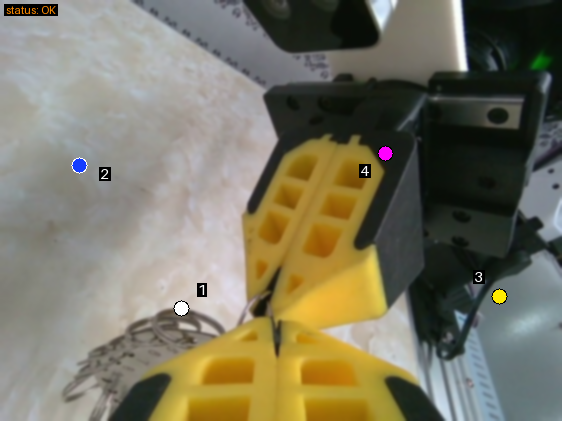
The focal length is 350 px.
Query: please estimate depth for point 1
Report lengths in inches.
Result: 10.1 in
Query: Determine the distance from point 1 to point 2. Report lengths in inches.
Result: 5.7 in
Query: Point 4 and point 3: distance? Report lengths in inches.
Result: 22.8 in
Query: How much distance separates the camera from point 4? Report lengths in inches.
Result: 4.2 in
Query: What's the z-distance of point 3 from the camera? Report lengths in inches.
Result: 21.9 in
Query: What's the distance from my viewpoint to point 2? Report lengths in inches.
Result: 11.1 in
